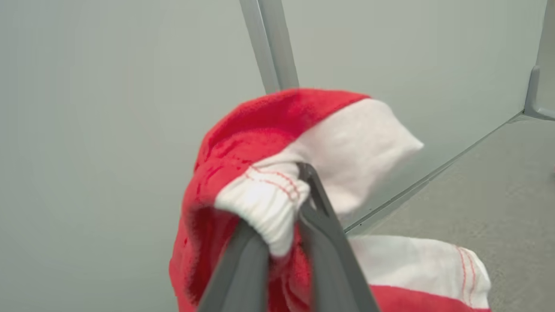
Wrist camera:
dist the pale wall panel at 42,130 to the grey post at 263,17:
349 millimeters
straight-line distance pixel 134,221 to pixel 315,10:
455 millimeters
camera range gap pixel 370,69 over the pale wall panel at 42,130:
190 millimeters
